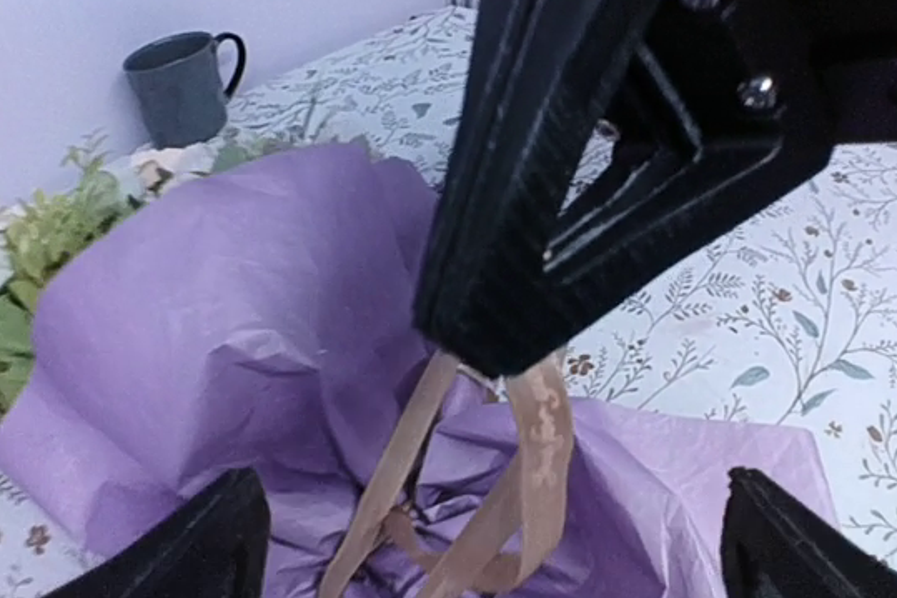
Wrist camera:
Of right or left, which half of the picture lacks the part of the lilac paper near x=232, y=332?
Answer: Right
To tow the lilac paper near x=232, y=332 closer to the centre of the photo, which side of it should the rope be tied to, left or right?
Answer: Right
